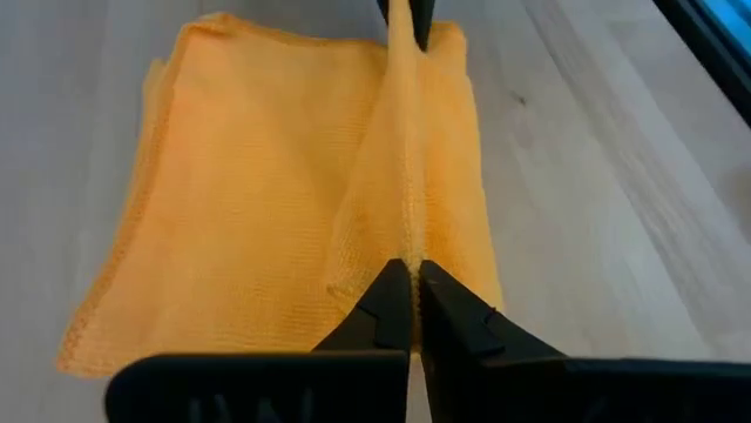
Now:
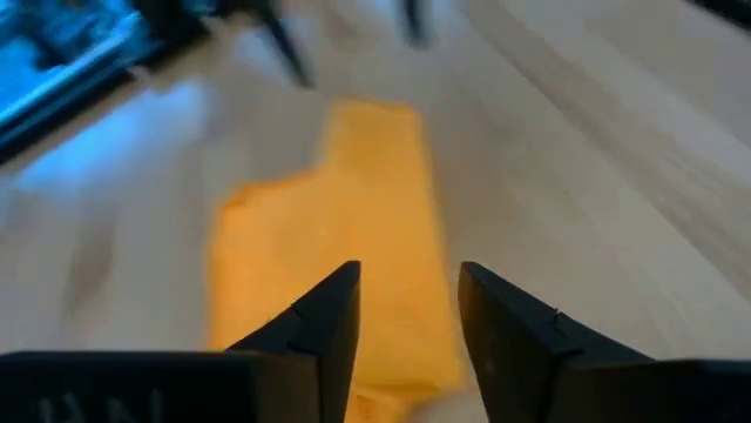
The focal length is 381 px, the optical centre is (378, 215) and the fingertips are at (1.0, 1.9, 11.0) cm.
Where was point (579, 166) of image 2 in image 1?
[572, 140]
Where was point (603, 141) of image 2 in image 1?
[598, 127]
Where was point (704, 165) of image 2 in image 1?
[673, 180]
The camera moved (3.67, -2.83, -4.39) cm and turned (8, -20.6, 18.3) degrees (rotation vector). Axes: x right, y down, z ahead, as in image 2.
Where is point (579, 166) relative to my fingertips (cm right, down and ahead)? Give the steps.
In image 1: (572, 140)
Lens distortion: small
With the camera's turn undone = (572, 140) rotated by (-8, 20.6, -18.3) degrees = (741, 84)
Parallax in x = 741 - 579 = 162 px
Pixels from centre = 741 - 378 = 363 px
Depth = (focal length * move right - pixels from centre * move ahead) / parallax = (381 * 3.67 - 363 * (-4.39)) / 162 = (1398.27 - (-1593.57)) / 162 = 2991.84 / 162 = 18.5 cm
Right of the camera = (x - centre x) * depth / focal length = (579 - 378) * 18.5 / 381 = 9.8 cm
Down from the camera = (y - centre y) * depth / focal length = (166 - 215) * 18.5 / 381 = -2.4 cm
From the fingertips = (right, down, depth) - fingertips = (9.8, -2.4, 18.5) - (1.0, 1.9, 11.0) = (8.8, -4.3, 7.5) cm
Would the fingertips close on that exact spot? no
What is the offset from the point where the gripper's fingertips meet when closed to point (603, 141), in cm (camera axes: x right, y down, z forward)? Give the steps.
In image 1: (598, 127)
Lens distortion: small
With the camera's turn undone = (598, 127) rotated by (-8, 20.6, -18.3) degrees = (773, 54)
Parallax in x = 773 - 603 = 170 px
Pixels from centre = 773 - 378 = 395 px
Depth = (focal length * move right - pixels from centre * move ahead) / parallax = (381 * 3.67 - 395 * (-4.39)) / 170 = (1398.27 - (-1734.05)) / 170 = 3132.32 / 170 = 18.4 cm
Right of the camera = (x - centre x) * depth / focal length = (603 - 378) * 18.4 / 381 = 10.9 cm
Down from the camera = (y - centre y) * depth / focal length = (141 - 215) * 18.4 / 381 = -3.6 cm
From the fingertips = (right, down, depth) - fingertips = (10.9, -3.6, 18.4) - (1.0, 1.9, 11.0) = (9.9, -5.5, 7.4) cm
Would the fingertips close on that exact spot? no
